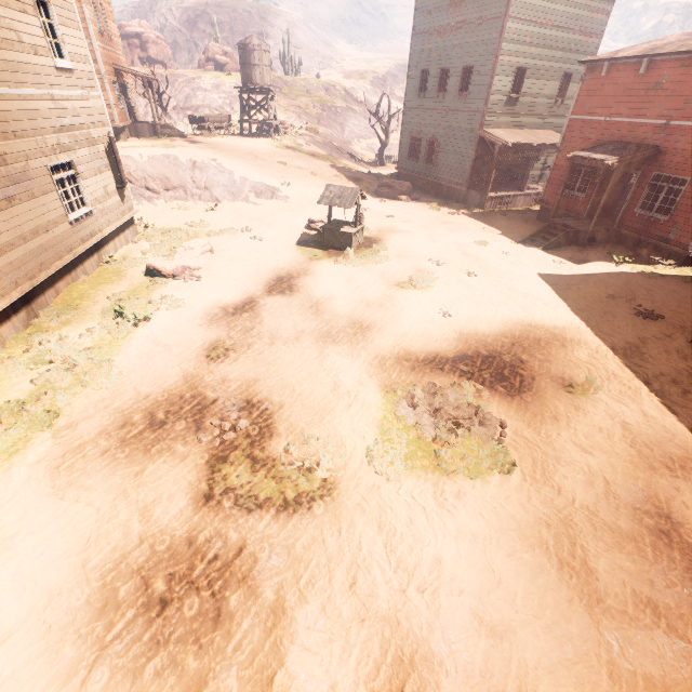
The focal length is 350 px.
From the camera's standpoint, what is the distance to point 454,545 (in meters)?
4.97

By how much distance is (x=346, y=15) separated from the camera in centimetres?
7931

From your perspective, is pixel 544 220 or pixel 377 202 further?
pixel 377 202

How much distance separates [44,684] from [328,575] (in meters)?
3.12

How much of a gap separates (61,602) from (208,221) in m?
16.4

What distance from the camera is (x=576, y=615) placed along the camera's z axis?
170 inches

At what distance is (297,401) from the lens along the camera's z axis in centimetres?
722

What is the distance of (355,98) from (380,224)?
40030mm

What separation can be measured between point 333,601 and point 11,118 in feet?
41.7

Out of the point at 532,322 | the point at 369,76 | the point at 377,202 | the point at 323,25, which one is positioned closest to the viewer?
the point at 532,322

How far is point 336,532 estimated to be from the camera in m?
5.06

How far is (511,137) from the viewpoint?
19.6 m

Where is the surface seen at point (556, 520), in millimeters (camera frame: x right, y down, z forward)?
(3234, 2685, 5320)

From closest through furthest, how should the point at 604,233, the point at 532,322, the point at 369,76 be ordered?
the point at 532,322 < the point at 604,233 < the point at 369,76

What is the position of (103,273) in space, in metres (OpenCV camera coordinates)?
(-8.31, -2.50, 11.85)

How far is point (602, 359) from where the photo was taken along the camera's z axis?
346 inches

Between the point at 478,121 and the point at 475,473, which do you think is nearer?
the point at 475,473

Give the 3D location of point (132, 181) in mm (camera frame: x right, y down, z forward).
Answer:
(-11755, -9077, 19047)

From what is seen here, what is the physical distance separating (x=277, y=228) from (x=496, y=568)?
52.0 feet

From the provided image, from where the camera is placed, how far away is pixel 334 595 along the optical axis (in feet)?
14.5

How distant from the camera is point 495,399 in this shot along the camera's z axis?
7.40 m

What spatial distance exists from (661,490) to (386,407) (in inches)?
189
